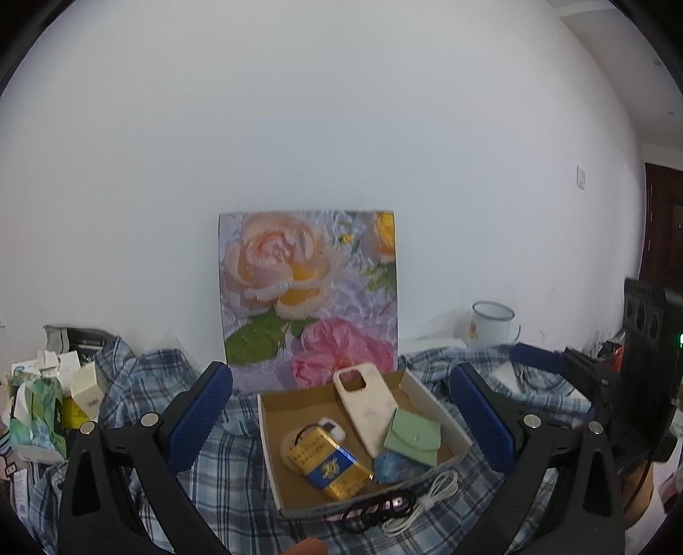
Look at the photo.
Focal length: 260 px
Prompt: Given point [563, 305] and point [249, 426], return the one farther from the camera. Answer in JSON.
Response: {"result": "point [563, 305]"}

Prompt: Next: point [413, 199] or point [321, 290], which is closer to the camera? Answer in JSON.
Response: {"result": "point [321, 290]"}

Prompt: How far into the scene is point [371, 153], counting from the camera (centimetres)? Answer in JSON.
Response: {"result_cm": 45.0}

